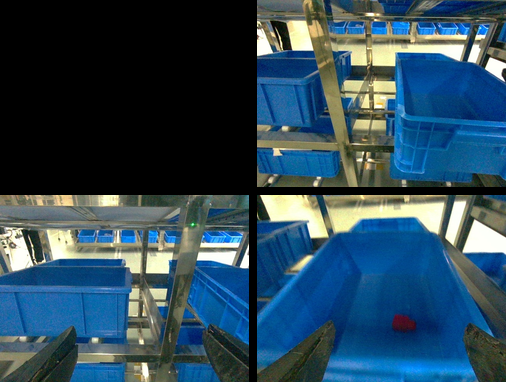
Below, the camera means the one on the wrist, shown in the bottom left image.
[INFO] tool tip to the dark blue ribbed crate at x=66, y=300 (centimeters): 39.6
